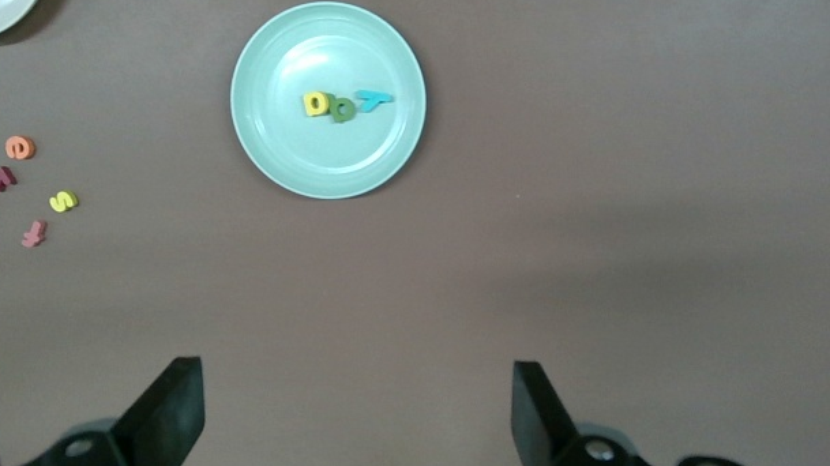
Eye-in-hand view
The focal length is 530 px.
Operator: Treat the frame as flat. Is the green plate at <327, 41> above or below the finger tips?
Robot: above
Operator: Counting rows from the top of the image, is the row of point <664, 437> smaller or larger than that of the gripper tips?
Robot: larger
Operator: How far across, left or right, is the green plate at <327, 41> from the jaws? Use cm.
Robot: 5.8 cm left
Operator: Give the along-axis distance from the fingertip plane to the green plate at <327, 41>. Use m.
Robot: 0.406 m
